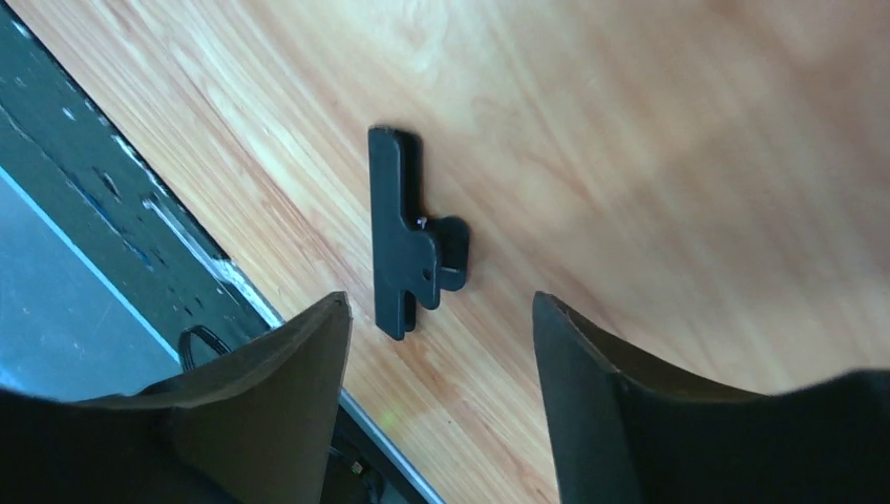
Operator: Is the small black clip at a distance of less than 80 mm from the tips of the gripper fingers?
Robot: yes
